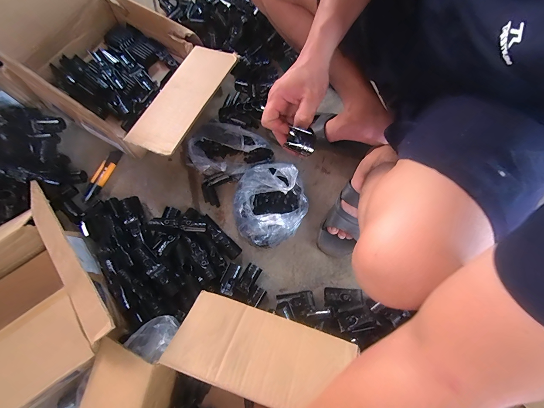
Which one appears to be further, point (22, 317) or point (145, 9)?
point (145, 9)

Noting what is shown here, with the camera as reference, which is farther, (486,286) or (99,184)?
(99,184)

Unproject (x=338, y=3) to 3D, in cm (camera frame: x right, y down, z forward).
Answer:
(9.5, -28.6, 38.0)

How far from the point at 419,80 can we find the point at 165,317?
0.635m

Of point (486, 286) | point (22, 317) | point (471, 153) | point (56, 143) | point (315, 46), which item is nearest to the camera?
point (486, 286)

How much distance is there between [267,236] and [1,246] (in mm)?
530

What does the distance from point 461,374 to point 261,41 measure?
818mm

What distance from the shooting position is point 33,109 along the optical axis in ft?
2.554

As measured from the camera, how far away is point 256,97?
0.735 meters

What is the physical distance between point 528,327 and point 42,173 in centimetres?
89.3

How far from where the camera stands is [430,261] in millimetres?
244

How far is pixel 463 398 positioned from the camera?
0.191 meters

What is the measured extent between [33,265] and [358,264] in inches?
28.02

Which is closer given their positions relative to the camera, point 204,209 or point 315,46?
point 315,46

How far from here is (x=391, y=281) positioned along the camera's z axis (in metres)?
0.256

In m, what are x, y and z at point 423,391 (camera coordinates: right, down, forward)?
(0.117, 0.144, 0.205)

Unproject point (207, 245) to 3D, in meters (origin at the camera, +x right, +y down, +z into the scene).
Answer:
(-0.152, 0.098, 0.623)

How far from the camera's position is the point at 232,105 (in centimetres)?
73.0

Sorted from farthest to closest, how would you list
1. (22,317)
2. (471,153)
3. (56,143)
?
(56,143) > (22,317) > (471,153)

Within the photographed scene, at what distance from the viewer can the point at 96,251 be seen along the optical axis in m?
0.639

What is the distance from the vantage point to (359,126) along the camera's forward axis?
0.596 metres

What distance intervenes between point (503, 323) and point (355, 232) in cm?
42.9

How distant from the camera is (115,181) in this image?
2.330 ft
